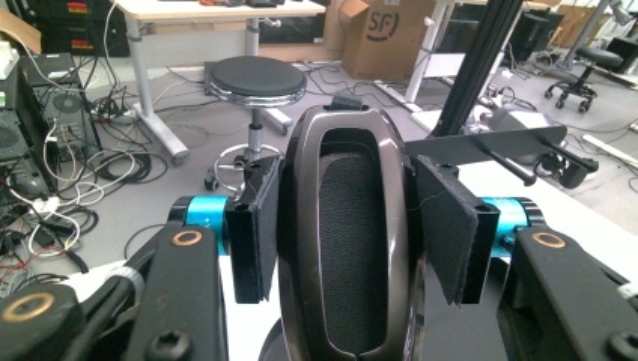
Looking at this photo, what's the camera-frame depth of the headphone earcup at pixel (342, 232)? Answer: 95 millimetres.
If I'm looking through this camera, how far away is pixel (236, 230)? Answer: 78 millimetres.
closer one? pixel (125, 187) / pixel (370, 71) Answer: Pixel (125, 187).
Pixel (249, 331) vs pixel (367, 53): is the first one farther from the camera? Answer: No.
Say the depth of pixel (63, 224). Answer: 1081 millimetres.
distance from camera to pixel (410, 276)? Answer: 93 millimetres.
